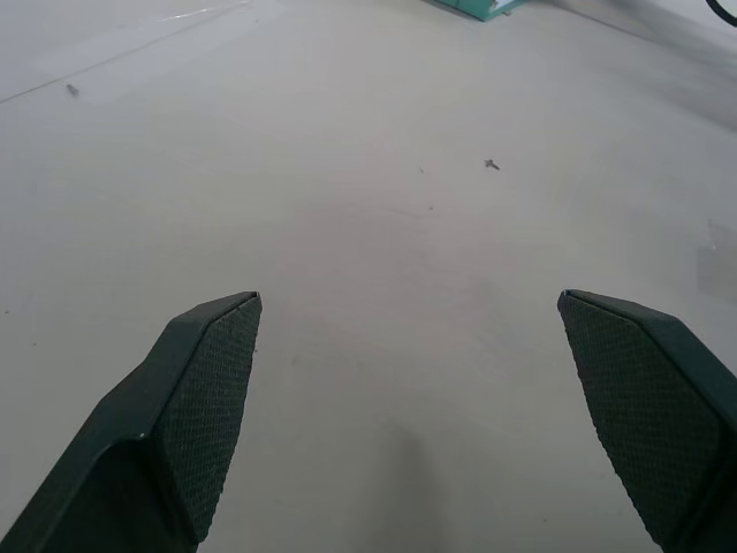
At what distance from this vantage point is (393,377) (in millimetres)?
132

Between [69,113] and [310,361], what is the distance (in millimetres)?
155

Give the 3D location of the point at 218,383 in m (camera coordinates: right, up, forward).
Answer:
(-0.025, -0.018, 0.076)

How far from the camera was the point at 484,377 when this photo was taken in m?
0.14

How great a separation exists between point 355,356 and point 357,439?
25mm

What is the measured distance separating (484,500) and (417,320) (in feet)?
0.18

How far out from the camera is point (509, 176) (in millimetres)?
207

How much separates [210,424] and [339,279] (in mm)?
86

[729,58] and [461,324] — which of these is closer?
[461,324]

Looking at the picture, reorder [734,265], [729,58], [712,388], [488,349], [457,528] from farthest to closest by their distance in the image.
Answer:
[729,58]
[734,265]
[488,349]
[457,528]
[712,388]

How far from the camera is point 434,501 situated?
112 mm

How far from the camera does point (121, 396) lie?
6.1cm

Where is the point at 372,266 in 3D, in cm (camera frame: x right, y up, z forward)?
(0.2, 0.4, 15.9)

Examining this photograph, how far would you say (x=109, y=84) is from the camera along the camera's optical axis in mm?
205

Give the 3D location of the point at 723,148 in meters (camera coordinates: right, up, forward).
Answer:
(0.206, 0.076, 0.259)

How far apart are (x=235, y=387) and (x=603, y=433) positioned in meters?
0.07

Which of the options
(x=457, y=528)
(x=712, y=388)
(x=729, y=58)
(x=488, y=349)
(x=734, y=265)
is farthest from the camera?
(x=729, y=58)

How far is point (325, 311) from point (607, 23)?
0.37 meters

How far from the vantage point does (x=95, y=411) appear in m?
0.06

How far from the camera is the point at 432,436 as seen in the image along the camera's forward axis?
0.401 ft

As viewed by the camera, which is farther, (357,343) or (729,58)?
(729,58)

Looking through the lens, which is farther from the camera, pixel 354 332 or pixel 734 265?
pixel 734 265

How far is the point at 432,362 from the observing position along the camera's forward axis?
13.7cm
